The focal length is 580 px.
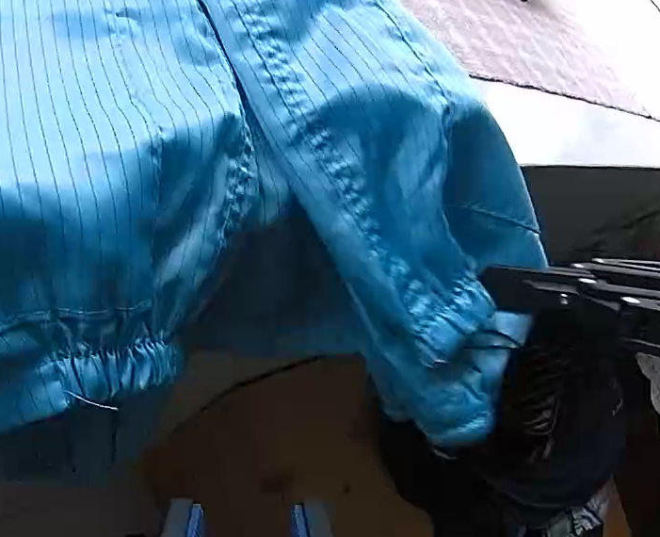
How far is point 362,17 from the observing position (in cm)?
24.4

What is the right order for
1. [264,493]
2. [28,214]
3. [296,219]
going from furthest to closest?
[264,493], [296,219], [28,214]

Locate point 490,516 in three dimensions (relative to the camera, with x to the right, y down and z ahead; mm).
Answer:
(229, 328, 722)

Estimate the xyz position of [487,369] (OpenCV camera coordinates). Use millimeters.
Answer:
(72, 44, 254)

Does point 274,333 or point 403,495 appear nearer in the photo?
point 274,333

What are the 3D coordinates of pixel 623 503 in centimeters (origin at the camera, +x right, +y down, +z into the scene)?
(60.2, 43.4, 98.1)

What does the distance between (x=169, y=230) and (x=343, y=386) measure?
58.3 centimetres

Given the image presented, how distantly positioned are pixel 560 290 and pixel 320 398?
0.527 metres

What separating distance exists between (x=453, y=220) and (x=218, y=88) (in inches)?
4.68

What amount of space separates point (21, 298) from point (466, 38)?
1.258ft

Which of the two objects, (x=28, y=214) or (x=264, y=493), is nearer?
(x=28, y=214)

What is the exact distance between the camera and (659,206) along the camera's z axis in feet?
2.757

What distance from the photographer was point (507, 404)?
2.508ft

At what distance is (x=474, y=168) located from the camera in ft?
0.830

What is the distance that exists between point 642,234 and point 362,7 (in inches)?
35.56

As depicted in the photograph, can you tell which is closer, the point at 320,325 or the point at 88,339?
the point at 88,339

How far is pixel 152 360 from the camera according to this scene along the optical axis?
0.605 ft

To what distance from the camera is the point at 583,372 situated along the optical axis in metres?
0.856

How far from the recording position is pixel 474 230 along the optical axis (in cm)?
26.3

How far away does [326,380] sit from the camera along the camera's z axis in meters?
0.738

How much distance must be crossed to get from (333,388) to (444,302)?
0.513 m

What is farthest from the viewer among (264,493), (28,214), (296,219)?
(264,493)

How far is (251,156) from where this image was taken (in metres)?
0.210
